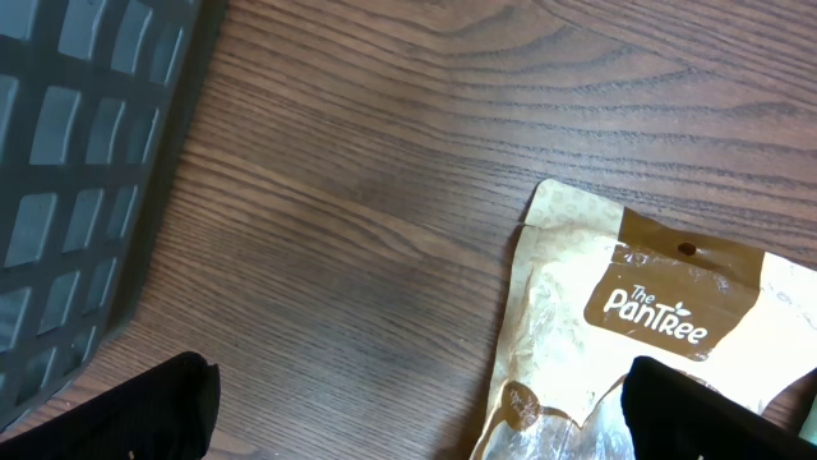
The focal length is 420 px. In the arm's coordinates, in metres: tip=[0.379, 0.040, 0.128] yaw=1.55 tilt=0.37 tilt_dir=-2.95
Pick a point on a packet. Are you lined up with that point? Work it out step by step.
Packet: at (631, 288)
Going straight down, the gripper lands at: (428, 269)
Offset right in the image ≈ 0.099 m
Offset up in the image ≈ -0.003 m
Image right, in the arm's axes = (cos(yaw), sin(yaw)) = (cos(1.55), sin(1.55)) = (0.021, 1.000)
Image up, in the arm's axes = (-sin(yaw), cos(yaw)) = (-1.000, 0.021)
Move = offset right · image right + offset up · image up = 0.099 · (0.021, 1.000) + (-0.003) · (-1.000, 0.021) = (0.005, 0.099) m
Target = tip + move = (0.379, 0.040) + (0.005, 0.099) = (0.384, 0.139) m
Length of the move = √(0.005² + 0.099²) = 0.099 m
Lined up (within 0.02 m)? 0.099 ≥ 0.02, so no
